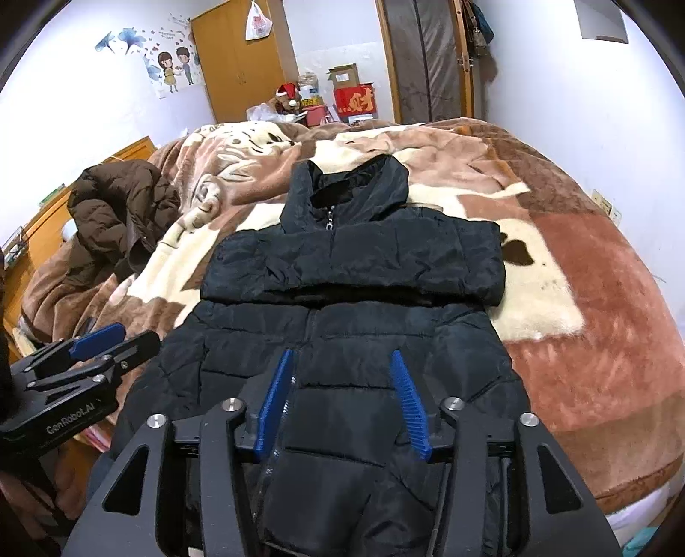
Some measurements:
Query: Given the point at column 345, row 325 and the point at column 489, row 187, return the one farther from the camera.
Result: the point at column 489, row 187
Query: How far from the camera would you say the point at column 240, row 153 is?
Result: 74.2 centimeters
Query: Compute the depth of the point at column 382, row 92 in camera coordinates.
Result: 218.0 centimeters
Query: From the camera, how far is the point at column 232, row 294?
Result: 40.9 centimeters
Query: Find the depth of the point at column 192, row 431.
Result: 6.5 centimeters
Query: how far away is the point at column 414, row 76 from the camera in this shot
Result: 216.4 centimeters
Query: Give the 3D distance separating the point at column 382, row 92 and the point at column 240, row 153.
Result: 228.4 centimeters
